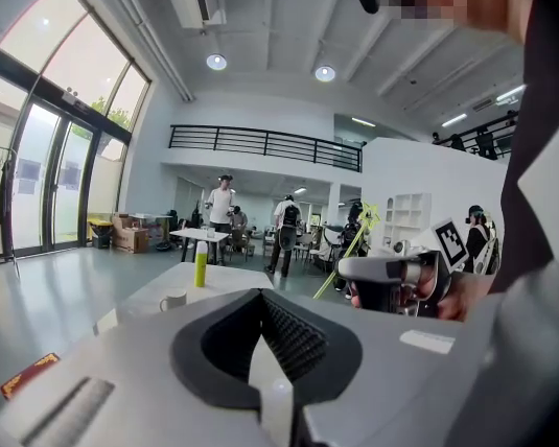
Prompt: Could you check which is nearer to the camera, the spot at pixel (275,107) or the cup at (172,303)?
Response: The cup at (172,303)

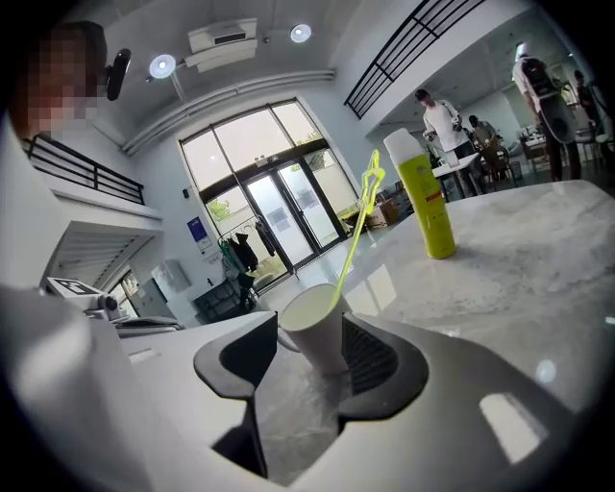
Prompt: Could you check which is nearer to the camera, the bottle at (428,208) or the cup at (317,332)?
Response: The cup

